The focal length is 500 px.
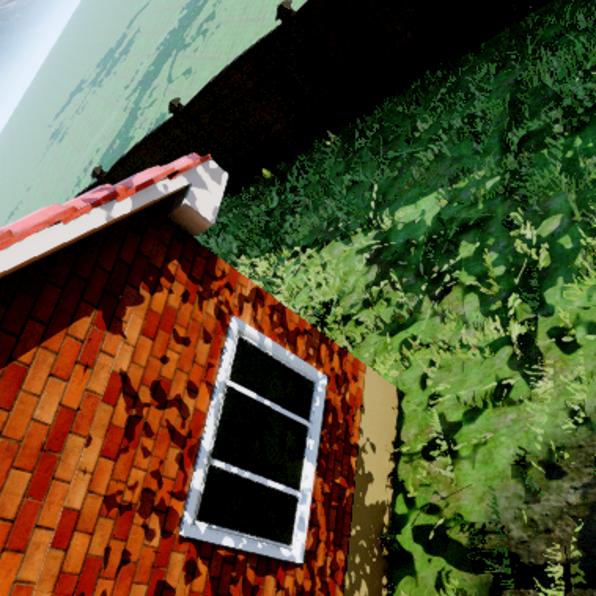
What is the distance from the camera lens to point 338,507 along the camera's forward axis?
5.12 m

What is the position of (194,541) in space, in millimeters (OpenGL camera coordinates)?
(-810, -1924, -3799)

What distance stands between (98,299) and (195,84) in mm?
20210

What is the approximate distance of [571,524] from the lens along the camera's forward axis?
436 cm

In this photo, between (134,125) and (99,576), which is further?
(134,125)

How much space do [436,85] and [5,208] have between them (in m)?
44.4

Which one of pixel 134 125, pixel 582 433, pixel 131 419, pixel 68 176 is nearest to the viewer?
pixel 131 419

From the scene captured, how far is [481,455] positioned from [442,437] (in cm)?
56

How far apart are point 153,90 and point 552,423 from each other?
2651 centimetres

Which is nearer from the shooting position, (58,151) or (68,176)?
(68,176)

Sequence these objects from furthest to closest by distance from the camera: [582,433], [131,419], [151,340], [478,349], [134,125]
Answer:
[134,125] > [478,349] > [582,433] > [151,340] > [131,419]

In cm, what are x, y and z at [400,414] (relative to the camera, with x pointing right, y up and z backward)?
(138, -157, -648)

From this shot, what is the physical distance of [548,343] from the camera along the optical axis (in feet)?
18.3

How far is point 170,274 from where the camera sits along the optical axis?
4502 millimetres

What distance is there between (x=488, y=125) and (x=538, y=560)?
6658 millimetres

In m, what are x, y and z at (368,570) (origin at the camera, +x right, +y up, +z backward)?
(0.79, -3.03, -5.15)

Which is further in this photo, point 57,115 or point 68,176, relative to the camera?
point 57,115

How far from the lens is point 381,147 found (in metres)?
10.2

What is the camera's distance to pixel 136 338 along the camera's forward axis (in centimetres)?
405

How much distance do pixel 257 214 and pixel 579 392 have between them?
8.82m

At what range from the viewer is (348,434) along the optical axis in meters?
5.61

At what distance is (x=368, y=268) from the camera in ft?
28.1

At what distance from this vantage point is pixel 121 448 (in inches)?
144
